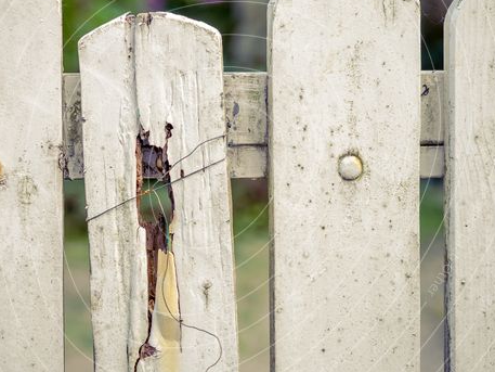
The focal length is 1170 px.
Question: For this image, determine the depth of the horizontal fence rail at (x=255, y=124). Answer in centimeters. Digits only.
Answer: 69.8

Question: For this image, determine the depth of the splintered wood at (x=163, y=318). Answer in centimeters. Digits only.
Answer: 70.3

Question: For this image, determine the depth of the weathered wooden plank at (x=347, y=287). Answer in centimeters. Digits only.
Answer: 70.8

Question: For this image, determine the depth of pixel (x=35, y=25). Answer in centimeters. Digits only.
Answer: 68.5

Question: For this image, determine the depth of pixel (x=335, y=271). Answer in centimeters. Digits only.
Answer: 70.5

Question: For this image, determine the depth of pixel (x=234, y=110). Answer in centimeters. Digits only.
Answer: 69.6

